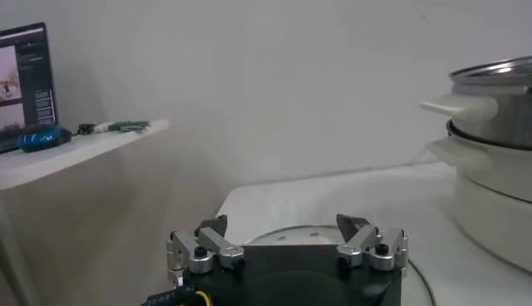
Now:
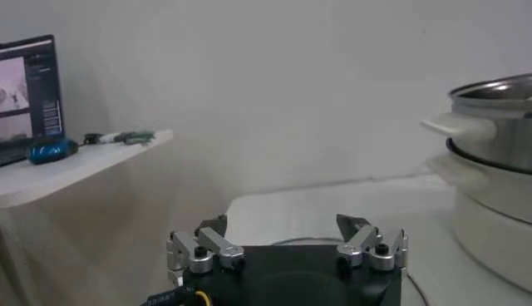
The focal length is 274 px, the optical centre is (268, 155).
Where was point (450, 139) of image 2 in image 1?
[450, 121]
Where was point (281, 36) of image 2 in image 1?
[278, 23]
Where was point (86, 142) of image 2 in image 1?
[79, 132]
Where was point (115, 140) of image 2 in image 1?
[109, 129]
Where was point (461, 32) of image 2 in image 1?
[460, 18]
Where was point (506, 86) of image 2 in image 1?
[506, 69]
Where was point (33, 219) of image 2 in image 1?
[28, 213]
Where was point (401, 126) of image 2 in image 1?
[400, 115]
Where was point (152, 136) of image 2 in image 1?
[147, 124]
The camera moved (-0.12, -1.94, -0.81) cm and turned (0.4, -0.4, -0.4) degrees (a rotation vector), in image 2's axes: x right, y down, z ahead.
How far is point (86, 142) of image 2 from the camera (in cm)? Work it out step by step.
Match in image 1: (79, 132)
Lens distortion: small
With the camera's turn undone = (79, 132) rotated by (-0.4, 0.4, 0.4) degrees = (82, 133)
Parallax in y = 133 - 142 = -9 px, too small to triangulate
Depth by eye ~ 58.8 cm
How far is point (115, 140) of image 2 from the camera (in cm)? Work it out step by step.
Match in image 1: (109, 129)
Lens distortion: small
With the camera's turn undone = (109, 129) rotated by (-0.4, 0.4, 0.4) degrees = (112, 130)
Parallax in y = 130 - 140 = -10 px
Pixels from centre = 130 - 155 = -25 px
Depth = (focal length * move down - pixels from centre * move ahead) / parallax = (274 * (-1.94) - (-25) * (-0.81)) / (-10) = (-531.56 - 20.25) / (-10) = -551.81 / (-10) = 55.2 cm
